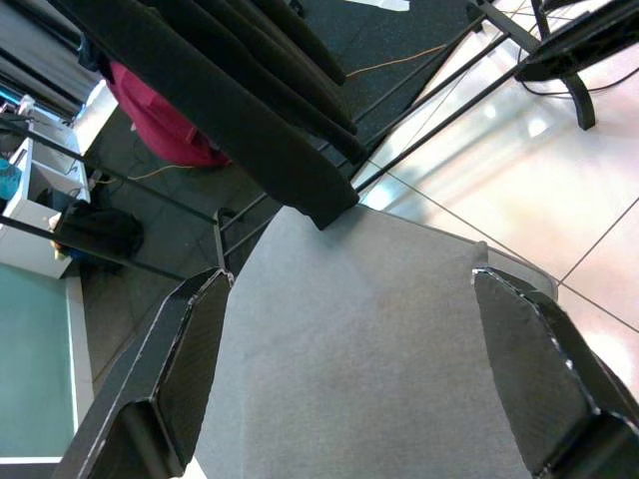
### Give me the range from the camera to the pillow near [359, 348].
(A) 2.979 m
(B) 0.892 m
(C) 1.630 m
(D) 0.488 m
(D) 0.488 m

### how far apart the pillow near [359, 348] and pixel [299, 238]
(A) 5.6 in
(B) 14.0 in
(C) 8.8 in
(B) 14.0 in

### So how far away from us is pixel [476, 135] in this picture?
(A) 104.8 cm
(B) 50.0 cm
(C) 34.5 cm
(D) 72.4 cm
(A) 104.8 cm

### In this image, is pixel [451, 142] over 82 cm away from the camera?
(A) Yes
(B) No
(A) Yes

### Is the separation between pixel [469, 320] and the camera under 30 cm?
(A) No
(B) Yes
(A) No

